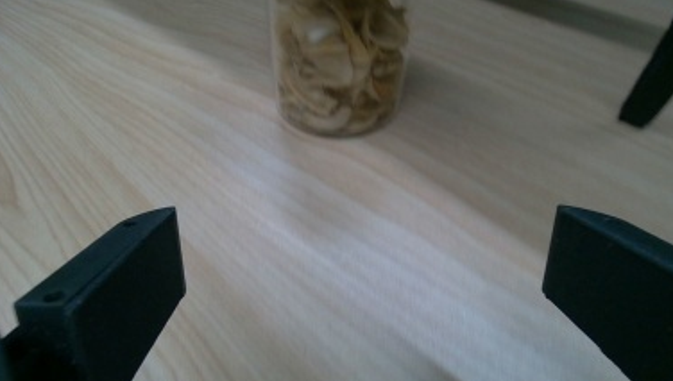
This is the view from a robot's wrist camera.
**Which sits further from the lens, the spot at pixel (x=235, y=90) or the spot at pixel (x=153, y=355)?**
the spot at pixel (x=235, y=90)

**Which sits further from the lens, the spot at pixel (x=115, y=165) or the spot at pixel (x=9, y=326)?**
the spot at pixel (x=115, y=165)

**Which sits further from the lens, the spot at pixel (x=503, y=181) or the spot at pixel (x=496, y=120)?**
the spot at pixel (x=496, y=120)

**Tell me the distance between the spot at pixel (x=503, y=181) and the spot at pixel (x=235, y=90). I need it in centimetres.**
13.2 cm

